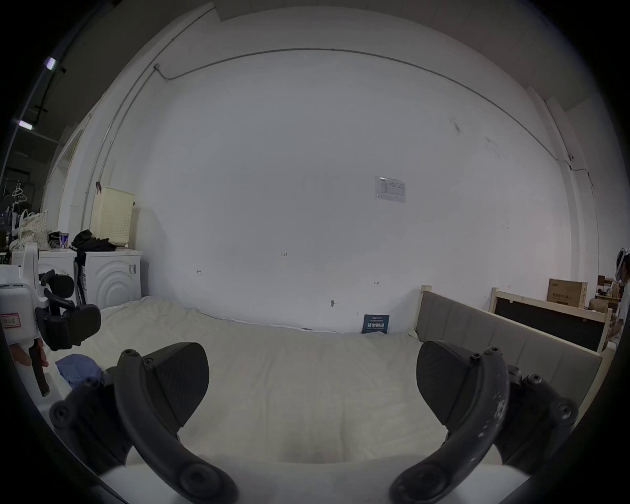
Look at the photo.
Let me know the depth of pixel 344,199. 118.3 centimetres.
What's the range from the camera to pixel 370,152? 117.9 centimetres.
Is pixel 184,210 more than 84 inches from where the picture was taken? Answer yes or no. No.
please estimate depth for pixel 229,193 120.5 centimetres.
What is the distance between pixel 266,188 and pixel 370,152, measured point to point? 78.3 centimetres.
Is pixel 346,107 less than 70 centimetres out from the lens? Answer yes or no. No.
